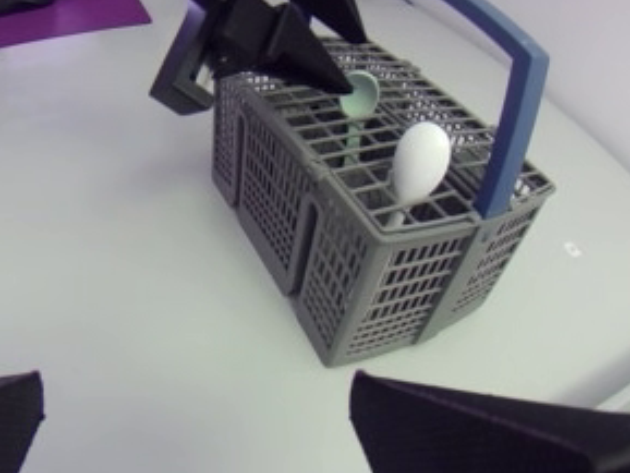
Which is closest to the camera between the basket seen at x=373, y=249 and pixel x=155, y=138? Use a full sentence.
Measured from the camera, the closer of the basket seen at x=373, y=249 and pixel x=155, y=138 is the basket seen at x=373, y=249.
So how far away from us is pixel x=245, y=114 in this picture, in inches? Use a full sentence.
The depth of pixel x=245, y=114 is 12.8 in.
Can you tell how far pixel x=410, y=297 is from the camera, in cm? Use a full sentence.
In camera coordinates, pixel x=410, y=297 has a depth of 27.8 cm.
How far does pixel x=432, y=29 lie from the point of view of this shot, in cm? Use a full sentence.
Pixel x=432, y=29 appears at a camera distance of 86.7 cm.
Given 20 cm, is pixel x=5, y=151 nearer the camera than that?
No
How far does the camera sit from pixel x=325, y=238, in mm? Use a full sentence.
The camera sees pixel x=325, y=238 at a depth of 271 mm.
